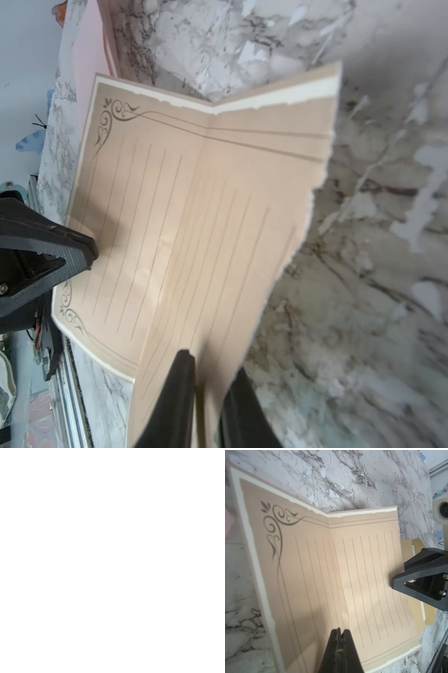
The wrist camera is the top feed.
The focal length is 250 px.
The axial distance from the jaws to the sheet at 187,216 is 0.059 meters.
For the fingers to point right at the sheet at 187,216, the wrist-cam view says move up.
